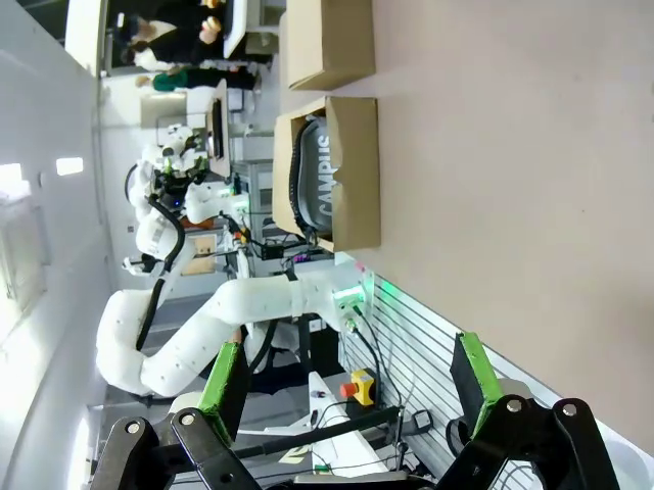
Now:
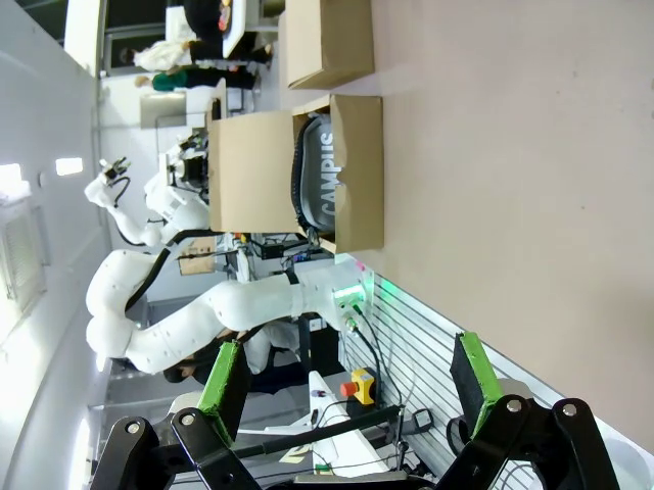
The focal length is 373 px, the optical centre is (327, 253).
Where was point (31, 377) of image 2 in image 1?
[30, 376]
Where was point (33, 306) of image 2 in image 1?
[33, 306]
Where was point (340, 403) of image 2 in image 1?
[340, 404]
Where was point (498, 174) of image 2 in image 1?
[497, 176]
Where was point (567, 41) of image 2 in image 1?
[567, 43]
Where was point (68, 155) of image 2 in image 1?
[69, 155]
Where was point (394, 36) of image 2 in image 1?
[395, 37]
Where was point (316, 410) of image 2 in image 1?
[315, 411]
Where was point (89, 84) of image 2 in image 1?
[90, 84]
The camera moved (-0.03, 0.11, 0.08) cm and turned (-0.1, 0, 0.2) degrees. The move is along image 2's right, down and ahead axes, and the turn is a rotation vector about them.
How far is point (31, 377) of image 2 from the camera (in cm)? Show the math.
Same point in image 1: (30, 376)
Lens distortion: too large to triangulate
Depth by eye: about 209.0 cm
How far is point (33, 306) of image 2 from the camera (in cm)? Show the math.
Same point in image 1: (33, 306)
Lens distortion: too large to triangulate
Depth by eye: about 232.8 cm
